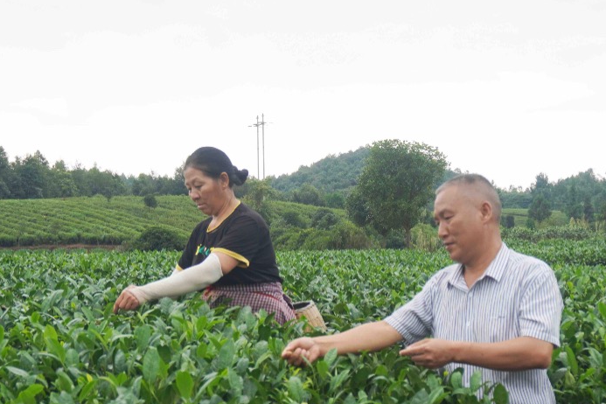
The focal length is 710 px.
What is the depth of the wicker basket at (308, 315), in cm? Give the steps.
Endpoints: (305, 300), (320, 332)
Actual size ≈ 21.5 cm
Size in the image = √((320 - 305)² + (332 - 300)²) = 35 px
Depth = focal length × actual size / size in the image = 710 × 21.5 / 35 = 436.1 cm
